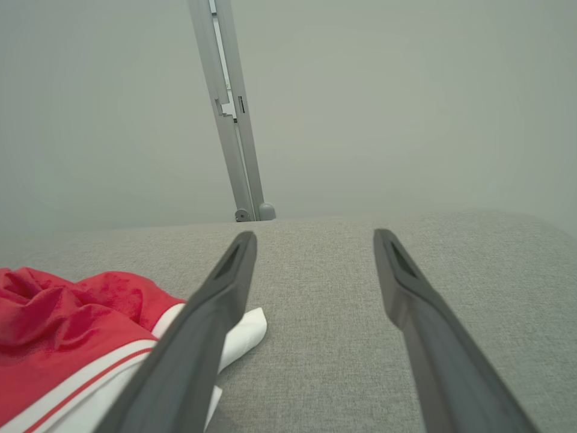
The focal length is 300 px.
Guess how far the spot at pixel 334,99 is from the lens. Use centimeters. It's roughly 62.1 centimeters from the lens.
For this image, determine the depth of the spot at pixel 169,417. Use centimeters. Maybe 5.5 centimeters.
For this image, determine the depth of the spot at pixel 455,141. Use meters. I'd say 0.637 meters.
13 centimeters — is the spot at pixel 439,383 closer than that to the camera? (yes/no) yes
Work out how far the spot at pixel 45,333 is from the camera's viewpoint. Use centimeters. Its depth is about 19.2 centimeters.
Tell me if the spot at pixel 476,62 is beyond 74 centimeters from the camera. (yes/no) no
